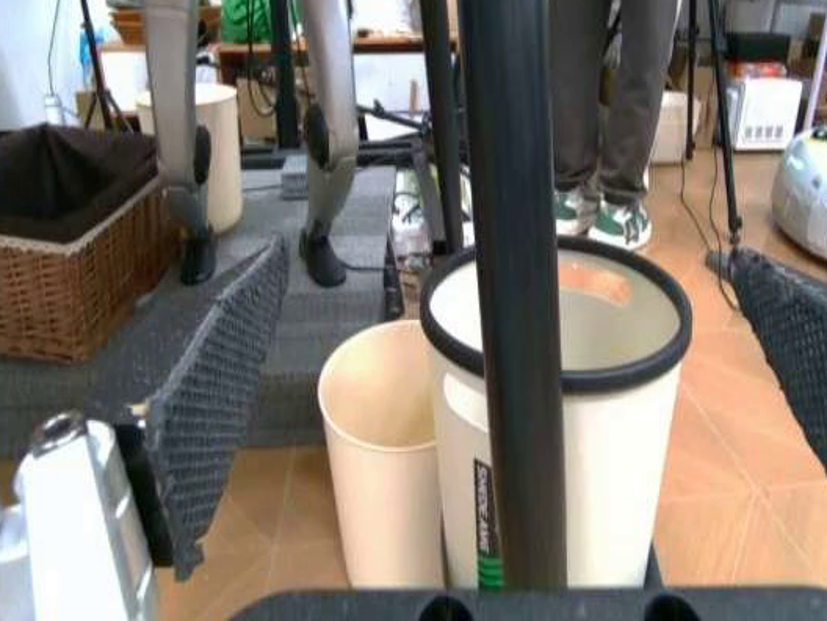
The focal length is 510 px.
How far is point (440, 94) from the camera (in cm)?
90.6
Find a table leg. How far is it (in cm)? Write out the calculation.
Location: (506, 229)
Edge pixels: (475, 230), (554, 226)
Apparent size = sqrt((554 - 475)^2 + (230 - 226)^2) = 79 px
True size: about 4.4 cm
Distance from the camera = focal length * true size / apparent size = 510 * 4.4 / 79 = 28.4 cm
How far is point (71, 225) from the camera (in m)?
0.857
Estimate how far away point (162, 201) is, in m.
1.147
